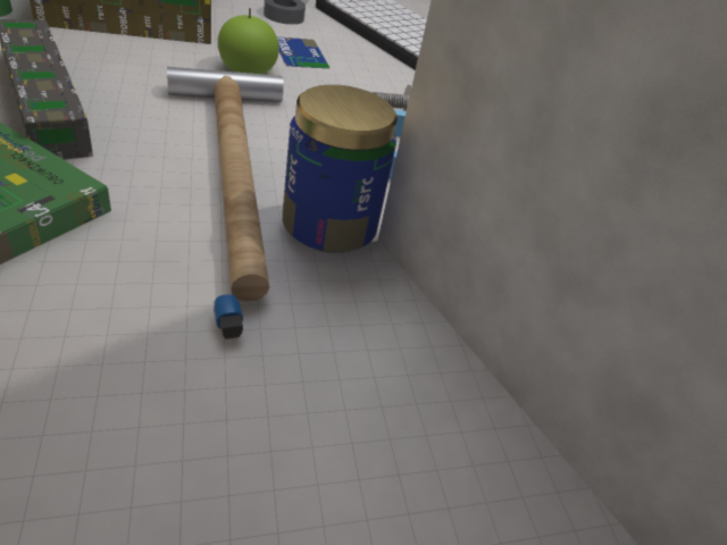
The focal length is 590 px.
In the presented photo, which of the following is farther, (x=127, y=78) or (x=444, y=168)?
(x=127, y=78)

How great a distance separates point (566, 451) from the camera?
34.3cm

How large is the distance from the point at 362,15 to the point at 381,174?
502mm

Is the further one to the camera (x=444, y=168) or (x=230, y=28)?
(x=230, y=28)

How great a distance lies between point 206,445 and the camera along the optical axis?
0.319 m

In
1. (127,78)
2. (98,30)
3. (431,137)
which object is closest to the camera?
(431,137)

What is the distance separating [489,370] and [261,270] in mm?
165

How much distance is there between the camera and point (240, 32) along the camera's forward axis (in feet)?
2.013

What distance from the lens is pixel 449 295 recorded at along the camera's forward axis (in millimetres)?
408

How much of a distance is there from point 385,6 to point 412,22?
0.061 m

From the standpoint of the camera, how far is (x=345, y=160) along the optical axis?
39.4 centimetres

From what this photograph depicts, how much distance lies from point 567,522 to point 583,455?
0.126 feet

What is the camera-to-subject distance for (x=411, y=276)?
1.458 ft

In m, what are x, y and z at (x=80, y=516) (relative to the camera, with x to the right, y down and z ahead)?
(-0.131, 0.113, 0.284)

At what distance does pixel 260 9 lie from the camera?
0.818 meters

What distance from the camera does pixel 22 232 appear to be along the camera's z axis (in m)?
0.395

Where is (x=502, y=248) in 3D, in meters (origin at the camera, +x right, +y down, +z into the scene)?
(0.084, -0.015, 0.350)

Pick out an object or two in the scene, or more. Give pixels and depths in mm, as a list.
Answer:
- box [43,89]: 496 mm
- jar [337,167]: 398 mm
- card [301,52]: 730 mm
- hammer [235,166]: 476 mm
